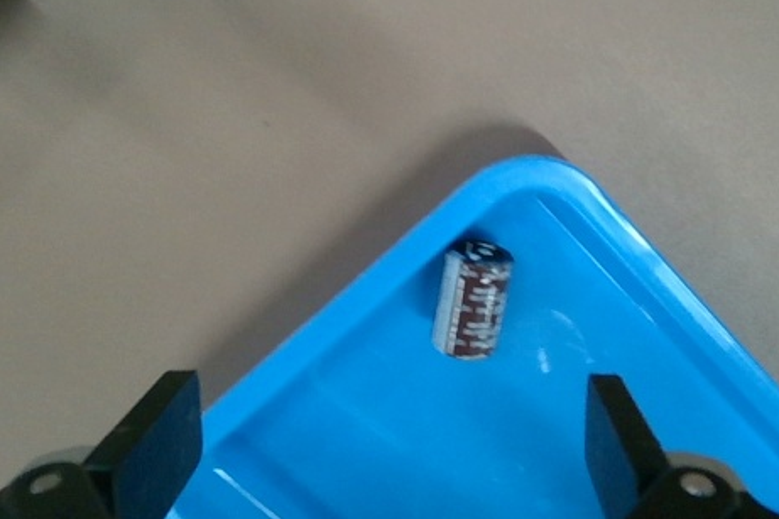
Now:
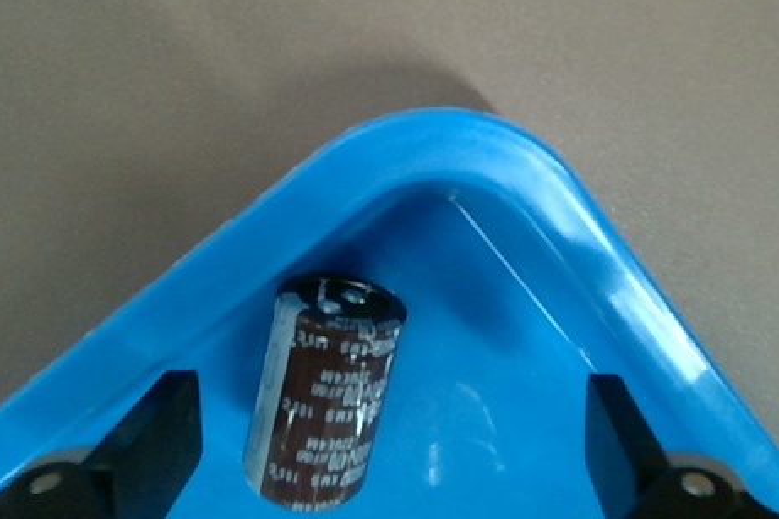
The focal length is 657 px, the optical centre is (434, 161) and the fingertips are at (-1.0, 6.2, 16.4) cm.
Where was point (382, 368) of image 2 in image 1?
[504, 286]
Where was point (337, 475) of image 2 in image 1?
[483, 341]
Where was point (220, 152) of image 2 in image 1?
[411, 179]
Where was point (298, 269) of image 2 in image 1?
[454, 238]
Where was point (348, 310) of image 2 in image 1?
[484, 258]
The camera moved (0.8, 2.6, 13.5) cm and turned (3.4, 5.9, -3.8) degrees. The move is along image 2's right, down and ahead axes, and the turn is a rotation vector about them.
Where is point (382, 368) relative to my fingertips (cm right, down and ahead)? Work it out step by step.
Match in image 1: (504, 286)
Lens distortion: small
With the camera's turn undone = (504, 286) rotated by (-3.4, -5.9, 3.8) degrees = (427, 328)
Shift in x = 427 - 382 = 45 px
Pixels from centre = 427 - 434 = -7 px
Depth = (focal length × move right - pixels from centre × move ahead) / shift = (657 × 0.8 - (-7) × 13.5) / 45 = (525.6 - (-94.5)) / 45 = 620.1 / 45 = 13.8 cm
Right of the camera = (x - centre x) × depth / focal length = (382 - 434) × 13.8 / 657 = -1.1 cm
Down from the camera = (y - centre y) × depth / focal length = (368 - 161) × 13.8 / 657 = 4.3 cm
Offset = (right, down, depth) - fingertips = (-1.1, 4.3, 13.8) - (-1.0, 6.2, 16.4) = (-0.1, -1.9, -2.6) cm
Would the fingertips close on that exact spot? no
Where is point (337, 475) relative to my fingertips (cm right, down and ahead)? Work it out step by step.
Match in image 1: (483, 341)
Lens distortion: small
With the camera's turn undone = (483, 341) rotated by (-3.4, -5.9, 3.8) degrees = (402, 384)
Shift in y = 384 - 475 = -91 px
Pixels from centre = 384 - 161 = 223 px
Depth = (focal length × move down - pixels from centre × move ahead) / shift = (657 × 2.6 - 223 × 13.5) / (-91) = (1708.2 - 3010.5) / (-91) = -1302.3 / (-91) = 14.3 cm
Right of the camera = (x - centre x) × depth / focal length = (337 - 434) × 14.3 / 657 = -2.1 cm
Down from the camera = (y - centre y) × depth / focal length = (475 - 161) × 14.3 / 657 = 6.8 cm
Offset = (right, down, depth) - fingertips = (-2.1, 6.8, 14.3) - (-1.0, 6.2, 16.4) = (-1.1, 0.6, -2.1) cm
Would the fingertips close on that exact spot? yes
